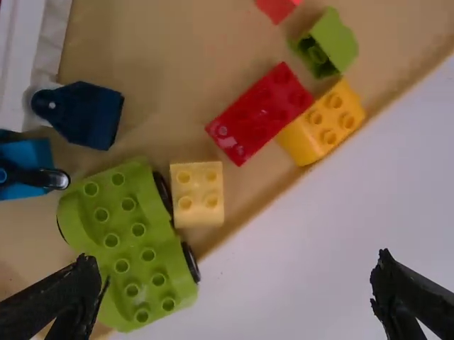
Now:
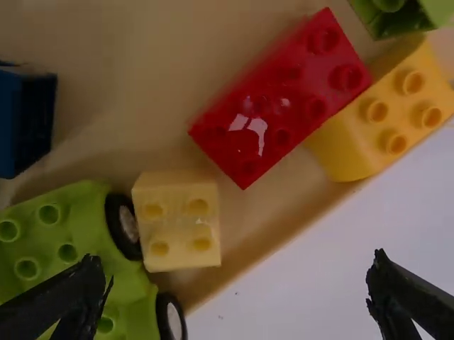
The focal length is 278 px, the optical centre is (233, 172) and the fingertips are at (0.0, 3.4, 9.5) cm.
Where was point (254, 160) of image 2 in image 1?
[245, 147]
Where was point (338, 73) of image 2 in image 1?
[293, 96]
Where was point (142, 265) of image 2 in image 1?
[172, 218]
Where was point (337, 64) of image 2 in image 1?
[291, 91]
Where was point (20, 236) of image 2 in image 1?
[99, 193]
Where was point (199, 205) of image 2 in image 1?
[211, 176]
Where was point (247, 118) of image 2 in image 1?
[242, 121]
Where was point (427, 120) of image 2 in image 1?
[346, 124]
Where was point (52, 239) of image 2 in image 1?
[118, 195]
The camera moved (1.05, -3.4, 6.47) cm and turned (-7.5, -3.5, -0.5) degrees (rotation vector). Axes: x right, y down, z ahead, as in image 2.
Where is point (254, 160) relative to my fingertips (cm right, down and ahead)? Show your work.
Same point in image 1: (245, 147)
Lens distortion: small
Without the rotation = (245, 147) rotated by (7.5, 3.5, 0.5) degrees = (263, 110)
Parallax in y = 110 − 160 = -50 px
Pixels from centre = 110 − 172 = -62 px
Depth = (focal length × move down − pixels from centre × move ahead) / parallax = (278 × (-3.4) − (-62) × 6.47) / (-50) = (-945.2 − (-401.14)) / (-50) = -544.06 / (-50) = 10.9 cm
Right of the camera = (x − centre x) × depth / focal length = (254 − 233) × 10.9 / 278 = 0.8 cm
Down from the camera = (y − centre y) × depth / focal length = (160 − 172) × 10.9 / 278 = -0.5 cm
From the fingertips = (right, down, depth) − fingertips = (0.8, -0.5, 10.9) − (0.0, 3.4, 9.5) = (0.8, -3.9, 1.4) cm
Between the fingers? no
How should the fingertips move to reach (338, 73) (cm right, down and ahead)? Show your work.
Same point in image 1: (293, 96)
Lens distortion: small
Without the rotation = (293, 96) rotated by (7.5, 3.5, 0.5) degrees = (315, 54)
Parallax in x = 315 − 338 = -23 px
Pixels from centre = 315 − 233 = 82 px
Depth = (focal length × move right − pixels from centre × move ahead) / parallax = (278 × 1.05 − 82 × 6.47) / (-23) = (291.9 − 530.54) / (-23) = -238.64 / (-23) = 10.4 cm
Right of the camera = (x − centre x) × depth / focal length = (338 − 233) × 10.4 / 278 = 3.9 cm
Down from the camera = (y − centre y) × depth / focal length = (73 − 172) × 10.4 / 278 = -3.7 cm
From the fingertips = (right, down, depth) − fingertips = (3.9, -3.7, 10.4) − (0.0, 3.4, 9.5) = (3.9, -7.1, 0.9) cm
Between the fingers? no
